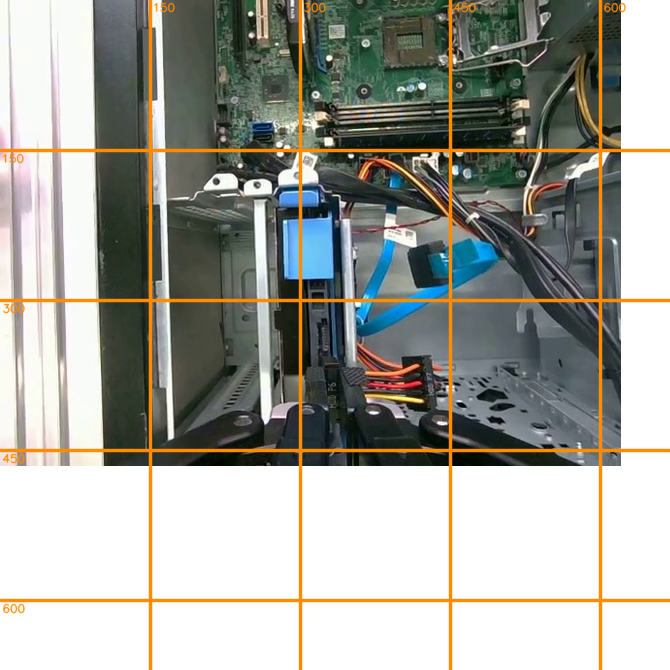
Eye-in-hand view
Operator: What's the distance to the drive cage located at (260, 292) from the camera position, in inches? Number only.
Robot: 6.7
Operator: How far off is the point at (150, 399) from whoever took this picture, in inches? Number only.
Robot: 6.2
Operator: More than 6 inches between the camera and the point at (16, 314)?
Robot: Yes.
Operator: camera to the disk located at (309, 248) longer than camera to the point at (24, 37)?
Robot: No.
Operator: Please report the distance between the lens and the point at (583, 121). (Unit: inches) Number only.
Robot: 10.7
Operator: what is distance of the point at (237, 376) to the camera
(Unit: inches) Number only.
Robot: 10.7
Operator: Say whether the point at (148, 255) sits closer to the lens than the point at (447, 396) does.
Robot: Yes.
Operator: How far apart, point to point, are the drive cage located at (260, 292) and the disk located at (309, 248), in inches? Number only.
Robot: 1.2
